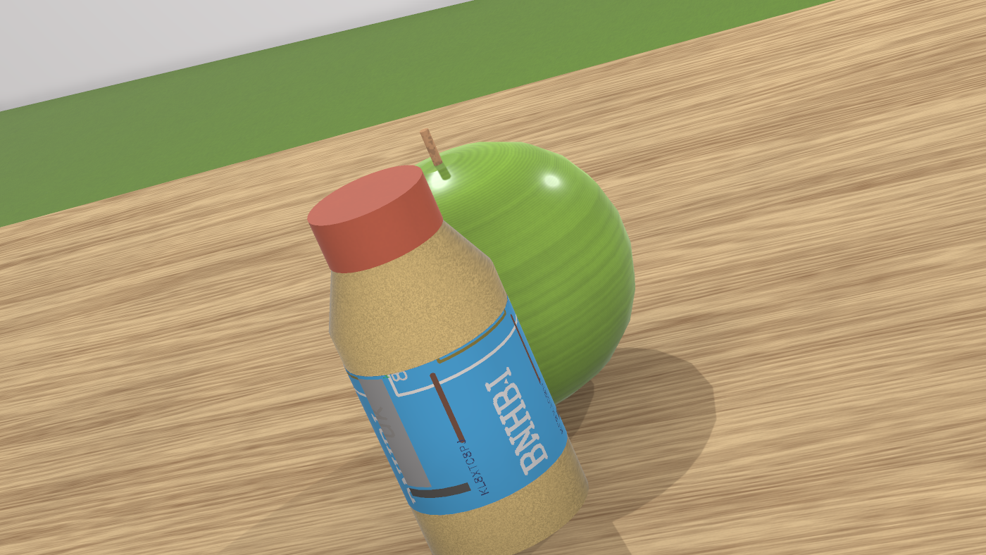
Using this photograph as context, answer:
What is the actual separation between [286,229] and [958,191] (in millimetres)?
306

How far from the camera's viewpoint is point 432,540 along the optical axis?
0.56m

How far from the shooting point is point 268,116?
4899mm

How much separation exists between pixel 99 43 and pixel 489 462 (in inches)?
211.65

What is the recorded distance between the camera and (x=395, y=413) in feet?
1.76

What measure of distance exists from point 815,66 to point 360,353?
309 mm

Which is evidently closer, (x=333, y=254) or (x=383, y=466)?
(x=333, y=254)

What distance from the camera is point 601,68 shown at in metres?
0.89

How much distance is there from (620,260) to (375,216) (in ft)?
0.32

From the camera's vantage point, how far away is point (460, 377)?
0.53m

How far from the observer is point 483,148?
604mm

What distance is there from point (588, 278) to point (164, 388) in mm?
219

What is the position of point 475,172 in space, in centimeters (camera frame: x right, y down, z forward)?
(-0.5, -2.8, 59.0)

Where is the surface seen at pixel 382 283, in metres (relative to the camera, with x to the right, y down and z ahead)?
(-0.026, 0.001, 0.527)

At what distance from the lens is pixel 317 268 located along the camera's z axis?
31.62 inches

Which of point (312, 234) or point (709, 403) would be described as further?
point (312, 234)

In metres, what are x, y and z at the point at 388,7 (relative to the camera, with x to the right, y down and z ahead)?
(-0.246, -0.634, 5.256)

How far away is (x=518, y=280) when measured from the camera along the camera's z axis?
57.6cm

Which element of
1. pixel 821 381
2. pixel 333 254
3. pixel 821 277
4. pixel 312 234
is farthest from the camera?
pixel 312 234

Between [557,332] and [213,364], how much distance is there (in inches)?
8.12

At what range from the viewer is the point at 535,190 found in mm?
586

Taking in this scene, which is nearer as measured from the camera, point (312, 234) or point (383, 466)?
point (383, 466)

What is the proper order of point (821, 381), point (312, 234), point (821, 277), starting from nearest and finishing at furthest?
point (821, 381), point (821, 277), point (312, 234)
